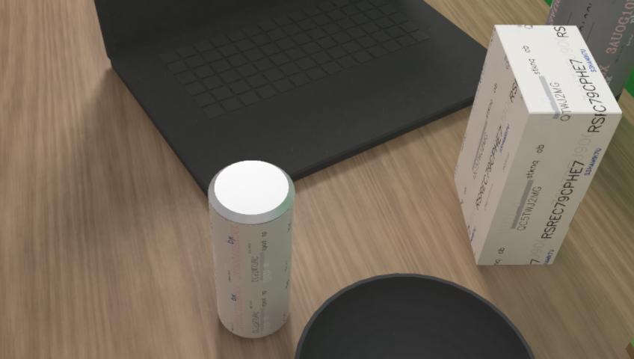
depth reading for the box near (531, 143): 47.9 centimeters
sensor-to-laptop near (287, 75) distance: 71.0 centimeters
which nearer pixel (315, 298) vs pixel (306, 55): Pixel (315, 298)
nearer the camera, pixel (491, 87) or the can near (252, 246): The can near (252, 246)
